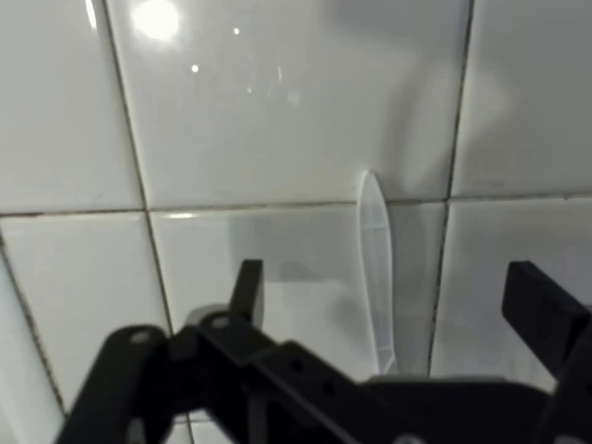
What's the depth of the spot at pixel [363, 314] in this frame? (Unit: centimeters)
Roughly 19.3 cm from the viewpoint.
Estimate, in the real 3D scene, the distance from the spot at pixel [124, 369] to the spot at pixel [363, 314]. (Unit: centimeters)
Around 11.7 cm, point to point.
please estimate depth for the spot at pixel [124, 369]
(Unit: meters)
Maybe 0.097 m.
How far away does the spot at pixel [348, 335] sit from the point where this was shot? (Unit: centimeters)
About 19.8 cm.
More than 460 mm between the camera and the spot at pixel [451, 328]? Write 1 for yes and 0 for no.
0
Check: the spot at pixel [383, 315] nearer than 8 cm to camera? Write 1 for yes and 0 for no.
0
